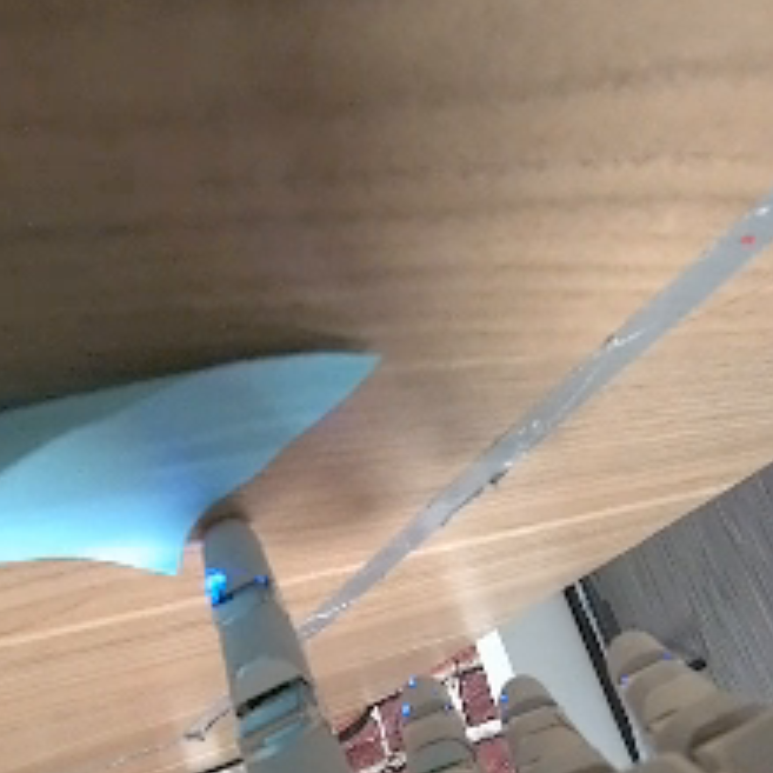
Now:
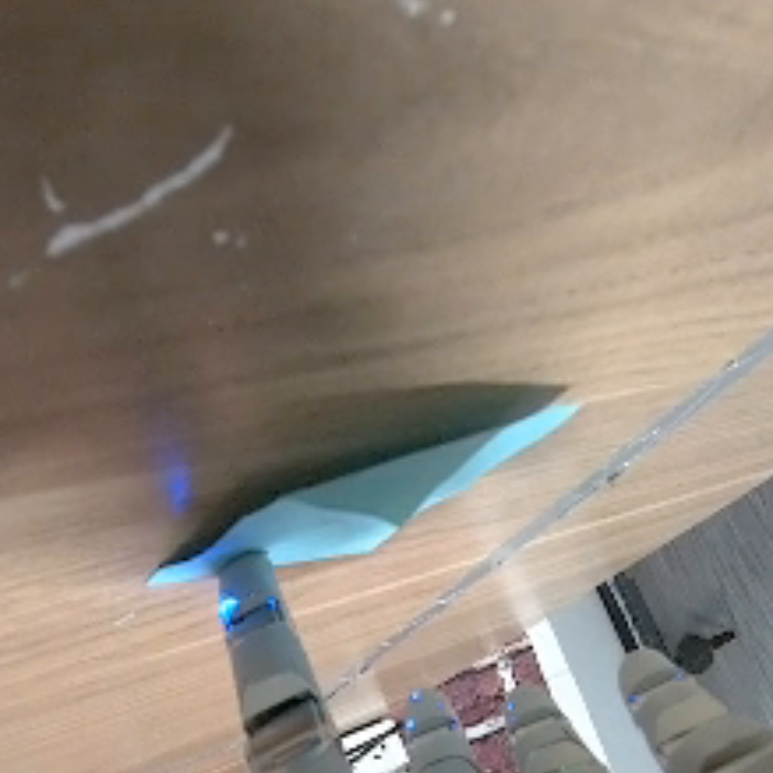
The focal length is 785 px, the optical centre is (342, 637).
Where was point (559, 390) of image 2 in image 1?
[344, 344]
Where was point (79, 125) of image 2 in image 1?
out of view
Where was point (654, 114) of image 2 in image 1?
out of view
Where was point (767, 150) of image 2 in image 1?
out of view
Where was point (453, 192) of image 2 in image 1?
out of view
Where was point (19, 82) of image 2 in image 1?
out of view
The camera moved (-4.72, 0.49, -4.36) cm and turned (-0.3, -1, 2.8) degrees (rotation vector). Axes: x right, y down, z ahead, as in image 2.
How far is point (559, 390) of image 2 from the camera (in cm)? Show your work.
In image 1: (344, 344)
Lens distortion: small, but non-square pixels can throw off triangulation
Estimated depth ≈ 17.8 cm
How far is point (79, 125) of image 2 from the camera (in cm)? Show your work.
In image 1: out of view, so can't triangulate
Estimated depth ≈ 7.1 cm
